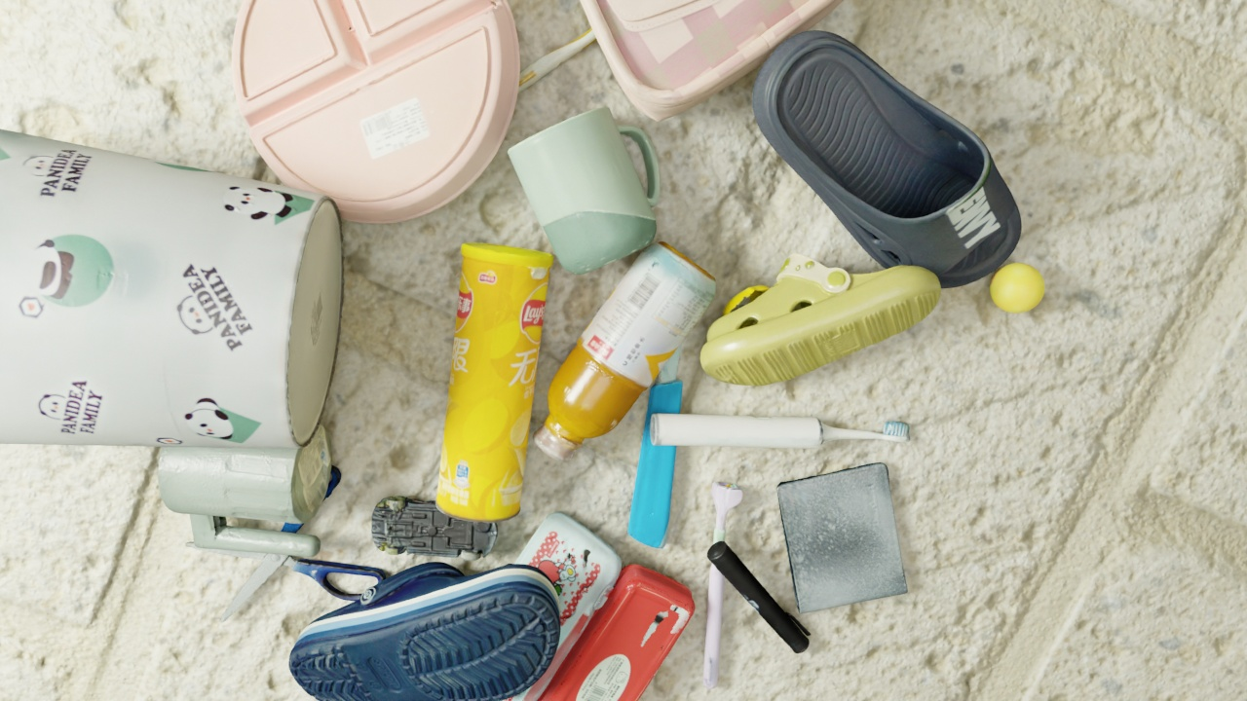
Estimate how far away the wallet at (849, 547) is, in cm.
76.5
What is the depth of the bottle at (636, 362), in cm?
70.7
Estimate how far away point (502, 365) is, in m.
0.67
